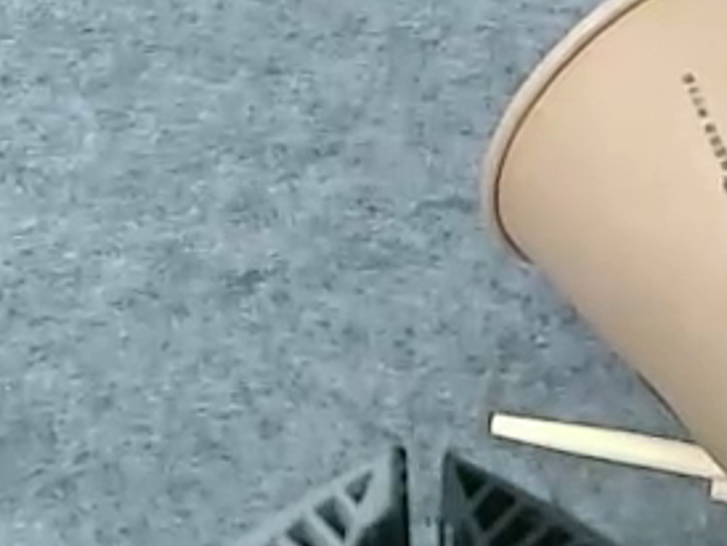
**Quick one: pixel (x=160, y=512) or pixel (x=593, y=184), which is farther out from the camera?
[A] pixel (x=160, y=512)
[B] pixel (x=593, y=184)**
A

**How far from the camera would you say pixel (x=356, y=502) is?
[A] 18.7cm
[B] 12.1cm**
B

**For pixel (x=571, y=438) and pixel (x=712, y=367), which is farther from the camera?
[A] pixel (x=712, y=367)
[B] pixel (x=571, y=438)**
B

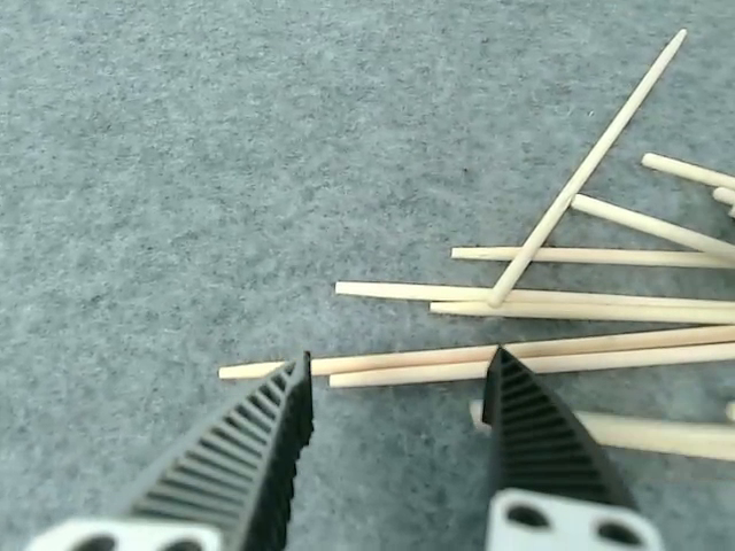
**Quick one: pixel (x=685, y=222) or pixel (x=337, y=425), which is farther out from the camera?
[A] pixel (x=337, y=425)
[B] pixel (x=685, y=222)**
B

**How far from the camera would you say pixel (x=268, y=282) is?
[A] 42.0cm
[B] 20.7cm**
B

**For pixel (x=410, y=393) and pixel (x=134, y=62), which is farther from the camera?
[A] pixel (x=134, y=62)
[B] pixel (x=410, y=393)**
A

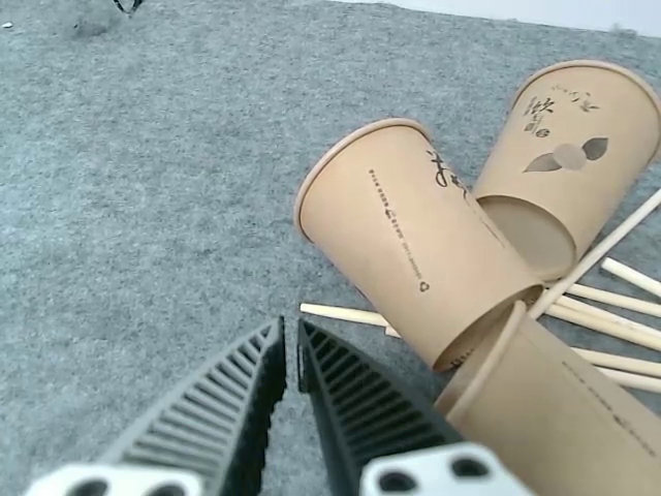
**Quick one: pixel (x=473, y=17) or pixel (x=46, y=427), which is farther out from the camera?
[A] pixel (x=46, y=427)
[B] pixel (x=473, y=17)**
B

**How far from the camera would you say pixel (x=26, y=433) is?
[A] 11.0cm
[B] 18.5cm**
B

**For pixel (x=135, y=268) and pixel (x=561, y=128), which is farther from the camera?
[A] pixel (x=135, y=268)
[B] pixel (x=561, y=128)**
A

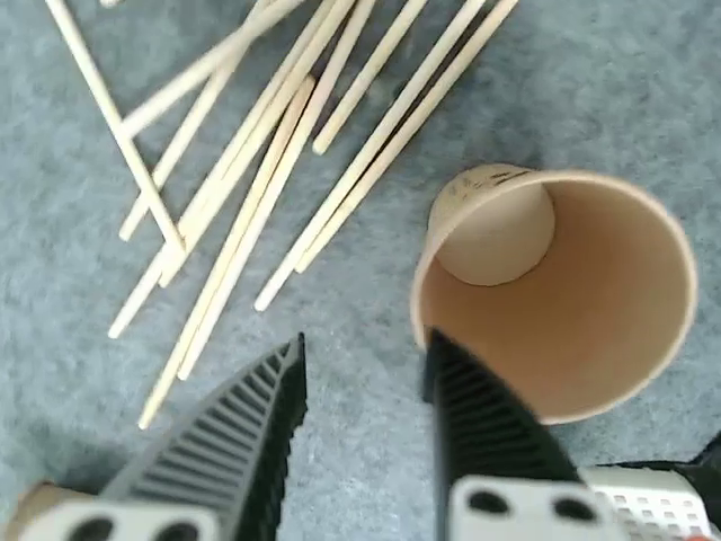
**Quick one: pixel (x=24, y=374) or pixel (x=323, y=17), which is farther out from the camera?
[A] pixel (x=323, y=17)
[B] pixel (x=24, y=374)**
B

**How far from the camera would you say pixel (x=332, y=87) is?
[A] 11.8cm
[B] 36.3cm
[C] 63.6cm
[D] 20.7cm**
D

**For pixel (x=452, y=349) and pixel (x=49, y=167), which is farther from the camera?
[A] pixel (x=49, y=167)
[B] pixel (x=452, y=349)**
A

